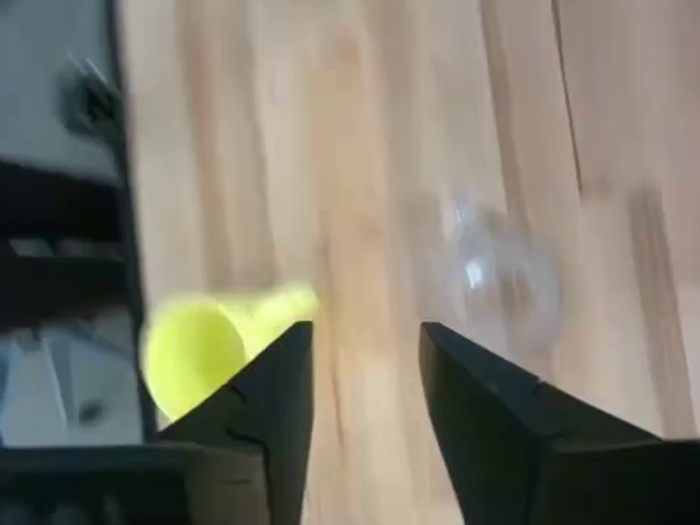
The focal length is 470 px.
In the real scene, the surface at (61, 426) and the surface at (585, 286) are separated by 1.699 metres, point to point.
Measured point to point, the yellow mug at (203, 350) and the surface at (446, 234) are 0.201 metres apart.
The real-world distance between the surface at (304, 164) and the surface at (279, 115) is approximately 0.046 metres.
